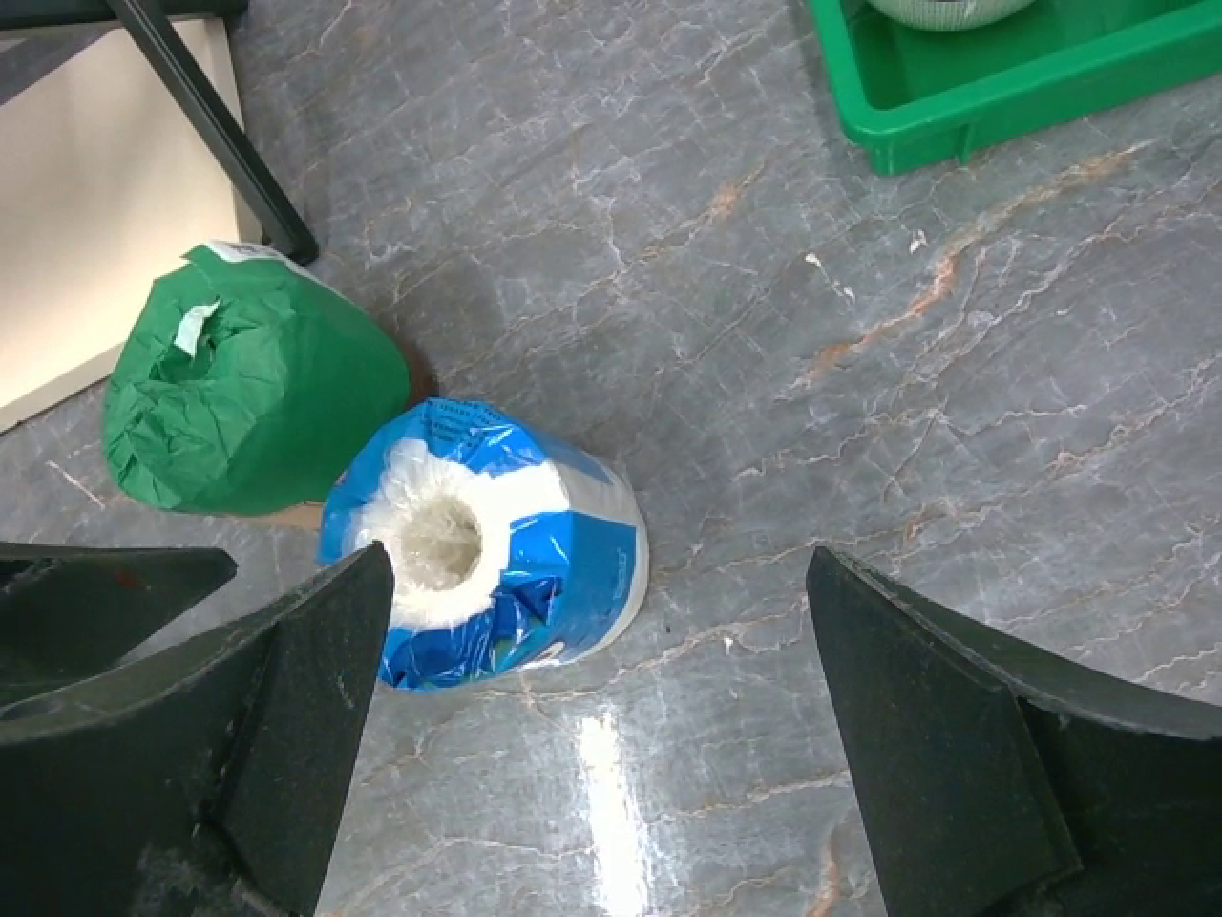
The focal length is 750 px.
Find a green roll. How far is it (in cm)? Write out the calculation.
Pixel: (252, 381)
Edges: (164, 509), (321, 284)
Size in pixels = √((321 - 164)² + (509 - 284)²) = 274 px
True size ≈ 11.9 cm
Depth = focal length · true size / size in pixels = 750 · 11.9 / 274 = 32.6 cm
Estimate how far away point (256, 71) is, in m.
0.51
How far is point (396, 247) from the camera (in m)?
0.45
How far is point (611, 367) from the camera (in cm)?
38.6
